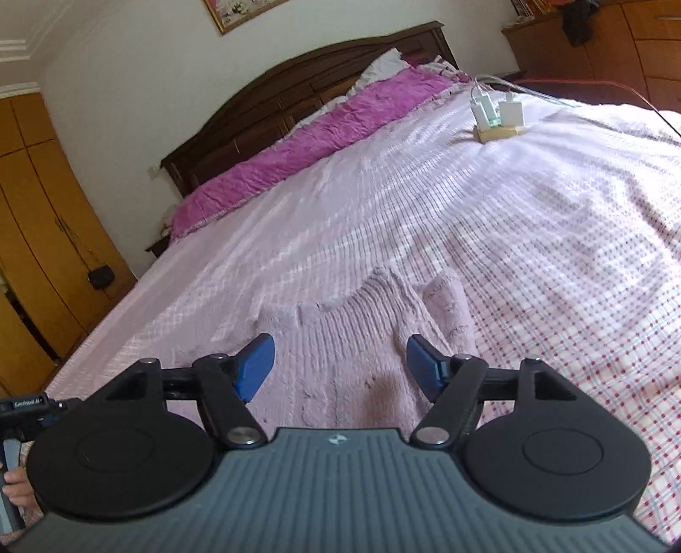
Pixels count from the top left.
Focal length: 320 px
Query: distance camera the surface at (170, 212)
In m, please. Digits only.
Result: 2.11
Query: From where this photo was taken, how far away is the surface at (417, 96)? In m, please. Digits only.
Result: 1.38
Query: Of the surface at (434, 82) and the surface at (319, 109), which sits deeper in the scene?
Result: surface at (319, 109)
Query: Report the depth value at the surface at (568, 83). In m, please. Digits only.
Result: 1.20
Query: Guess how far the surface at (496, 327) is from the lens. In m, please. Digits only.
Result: 0.19
